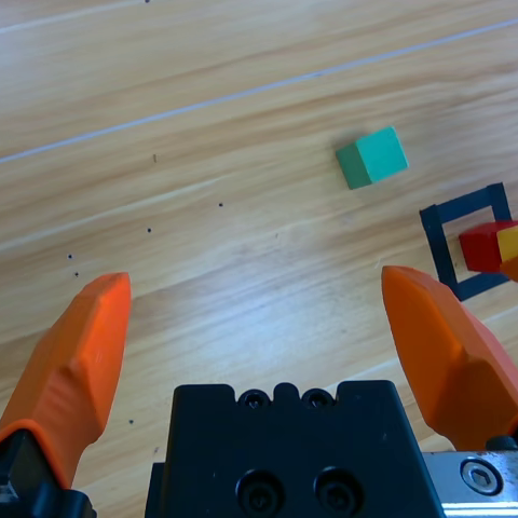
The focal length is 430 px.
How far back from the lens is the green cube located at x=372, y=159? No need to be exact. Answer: It's 36 cm away.
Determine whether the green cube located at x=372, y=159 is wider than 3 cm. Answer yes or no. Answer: Yes.
